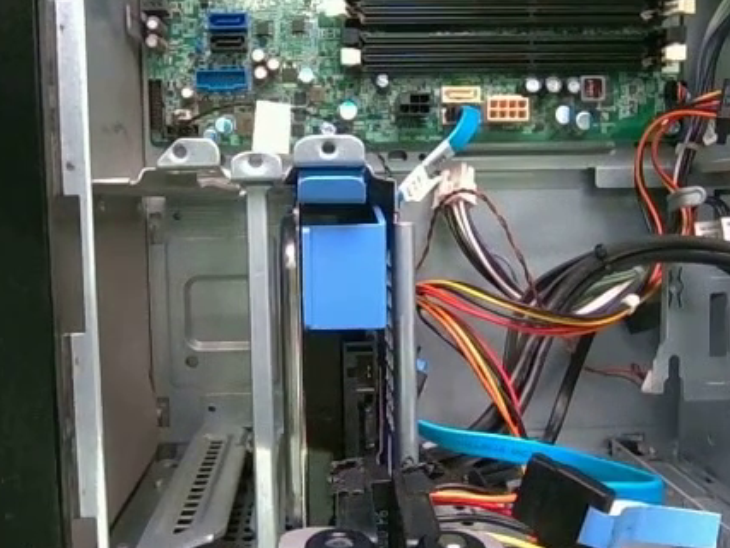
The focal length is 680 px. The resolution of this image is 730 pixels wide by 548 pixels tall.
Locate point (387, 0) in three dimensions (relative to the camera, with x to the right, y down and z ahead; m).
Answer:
(0.010, -0.120, 0.294)

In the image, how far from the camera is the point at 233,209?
12.56 inches

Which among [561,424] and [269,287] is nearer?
[269,287]

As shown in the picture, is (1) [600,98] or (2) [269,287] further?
(1) [600,98]

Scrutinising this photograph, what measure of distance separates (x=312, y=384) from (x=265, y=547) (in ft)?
0.14

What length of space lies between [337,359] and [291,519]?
46mm

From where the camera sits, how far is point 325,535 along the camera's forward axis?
0.12 metres

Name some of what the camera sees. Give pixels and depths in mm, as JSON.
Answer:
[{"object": "disk", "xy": [342, 347], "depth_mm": 174}]

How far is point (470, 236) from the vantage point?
300 millimetres

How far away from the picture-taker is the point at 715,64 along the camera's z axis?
306mm

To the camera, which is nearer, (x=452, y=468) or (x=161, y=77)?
(x=452, y=468)

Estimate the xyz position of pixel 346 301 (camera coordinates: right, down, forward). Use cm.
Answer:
(-0.5, 0.7, 16.9)

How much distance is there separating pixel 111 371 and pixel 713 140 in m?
0.27

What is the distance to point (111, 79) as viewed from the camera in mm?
255

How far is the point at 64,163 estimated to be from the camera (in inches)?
5.92

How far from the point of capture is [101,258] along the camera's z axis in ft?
0.79

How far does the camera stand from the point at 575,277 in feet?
0.91

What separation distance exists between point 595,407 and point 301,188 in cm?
23.8
